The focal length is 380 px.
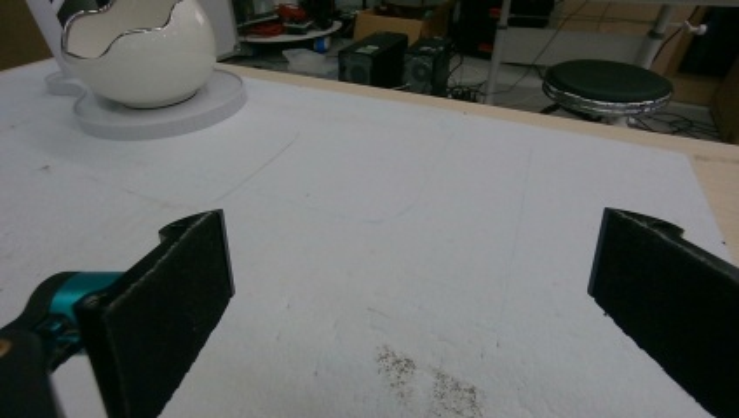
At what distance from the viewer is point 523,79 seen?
2337mm

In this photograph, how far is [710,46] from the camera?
196.0 centimetres

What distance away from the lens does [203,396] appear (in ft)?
0.532

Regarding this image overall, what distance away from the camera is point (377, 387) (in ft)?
0.542

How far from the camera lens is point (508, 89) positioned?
221.0 cm

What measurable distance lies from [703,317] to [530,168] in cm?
25.6

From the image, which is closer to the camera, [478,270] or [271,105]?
[478,270]

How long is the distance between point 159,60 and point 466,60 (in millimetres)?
2734

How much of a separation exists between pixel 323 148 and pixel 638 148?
0.281 meters

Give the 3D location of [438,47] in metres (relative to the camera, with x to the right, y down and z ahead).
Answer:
(0.318, -0.737, 1.732)

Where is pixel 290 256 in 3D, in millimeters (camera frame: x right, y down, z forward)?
(-47, 29, 229)

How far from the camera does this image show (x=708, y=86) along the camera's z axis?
204.7 centimetres

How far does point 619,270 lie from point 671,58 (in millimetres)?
2671

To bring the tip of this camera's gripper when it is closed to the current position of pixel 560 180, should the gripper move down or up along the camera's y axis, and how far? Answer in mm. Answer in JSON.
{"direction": "up", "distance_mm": 29}

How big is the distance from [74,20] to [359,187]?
33.3 cm

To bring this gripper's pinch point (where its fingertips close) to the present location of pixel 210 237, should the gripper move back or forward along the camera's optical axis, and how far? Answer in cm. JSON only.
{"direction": "back", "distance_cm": 3.1}

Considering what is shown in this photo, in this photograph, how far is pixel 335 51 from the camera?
286.8 cm

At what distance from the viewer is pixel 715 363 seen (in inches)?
2.59

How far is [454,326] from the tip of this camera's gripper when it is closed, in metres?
0.099

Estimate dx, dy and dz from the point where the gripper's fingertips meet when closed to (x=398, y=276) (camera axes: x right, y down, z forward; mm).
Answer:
(8, 32, 104)

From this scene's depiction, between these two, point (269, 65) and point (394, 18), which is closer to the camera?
point (394, 18)

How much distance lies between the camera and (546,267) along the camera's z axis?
22.1 cm

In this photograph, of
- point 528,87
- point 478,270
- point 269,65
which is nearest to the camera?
point 478,270

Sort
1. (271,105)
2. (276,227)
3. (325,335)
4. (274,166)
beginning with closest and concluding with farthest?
(325,335), (276,227), (274,166), (271,105)

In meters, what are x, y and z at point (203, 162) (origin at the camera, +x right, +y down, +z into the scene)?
(-0.138, -0.038, 0.315)

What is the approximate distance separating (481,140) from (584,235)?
13.4 cm
